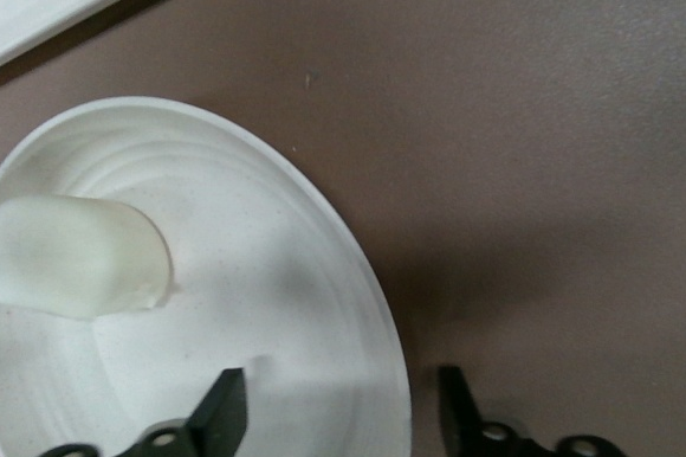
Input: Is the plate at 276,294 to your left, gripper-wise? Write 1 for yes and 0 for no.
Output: 1
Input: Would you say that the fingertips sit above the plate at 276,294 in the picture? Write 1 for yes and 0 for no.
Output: 0
